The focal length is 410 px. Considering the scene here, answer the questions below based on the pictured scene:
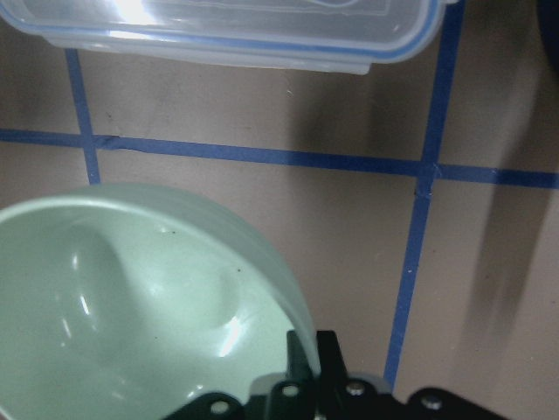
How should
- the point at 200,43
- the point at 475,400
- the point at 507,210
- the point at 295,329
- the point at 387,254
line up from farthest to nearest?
1. the point at 475,400
2. the point at 387,254
3. the point at 507,210
4. the point at 200,43
5. the point at 295,329

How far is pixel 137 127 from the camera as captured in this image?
0.282 meters

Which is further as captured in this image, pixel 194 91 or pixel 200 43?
pixel 194 91

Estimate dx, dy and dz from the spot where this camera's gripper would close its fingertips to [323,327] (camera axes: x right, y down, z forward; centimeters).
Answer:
(2.1, 3.4, 15.6)

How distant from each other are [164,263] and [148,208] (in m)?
0.071

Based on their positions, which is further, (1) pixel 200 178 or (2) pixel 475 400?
(2) pixel 475 400

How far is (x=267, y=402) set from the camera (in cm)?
11.0

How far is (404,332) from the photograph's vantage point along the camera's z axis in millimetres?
304

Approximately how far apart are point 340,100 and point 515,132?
103 millimetres

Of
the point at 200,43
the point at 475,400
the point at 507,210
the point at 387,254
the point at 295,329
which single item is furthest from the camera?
the point at 475,400

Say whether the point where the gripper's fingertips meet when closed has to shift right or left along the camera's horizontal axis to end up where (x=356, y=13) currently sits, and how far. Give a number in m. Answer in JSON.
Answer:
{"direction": "right", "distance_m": 0.019}

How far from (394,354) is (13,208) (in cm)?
27.5

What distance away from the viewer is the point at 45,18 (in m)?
0.186

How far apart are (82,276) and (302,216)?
146 mm

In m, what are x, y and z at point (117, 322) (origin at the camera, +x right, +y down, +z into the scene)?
(-0.078, 0.053, 0.192)

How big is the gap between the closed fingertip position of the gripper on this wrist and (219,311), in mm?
53

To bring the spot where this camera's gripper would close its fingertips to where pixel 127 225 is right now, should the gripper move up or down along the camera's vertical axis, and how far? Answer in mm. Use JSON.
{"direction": "up", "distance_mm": 51}

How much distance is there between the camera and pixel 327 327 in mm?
315

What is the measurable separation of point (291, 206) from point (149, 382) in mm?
141

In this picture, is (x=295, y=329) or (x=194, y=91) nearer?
(x=295, y=329)

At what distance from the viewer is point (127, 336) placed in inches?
7.59

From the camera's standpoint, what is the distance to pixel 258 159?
0.273 meters

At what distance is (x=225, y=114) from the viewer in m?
0.266

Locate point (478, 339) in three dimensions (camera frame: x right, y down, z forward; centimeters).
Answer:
(14.3, 9.4, 29.4)

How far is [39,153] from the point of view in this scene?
30.6cm

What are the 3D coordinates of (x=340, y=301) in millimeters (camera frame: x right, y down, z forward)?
(44, 68, 303)

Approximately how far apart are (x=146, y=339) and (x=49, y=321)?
4.3 centimetres
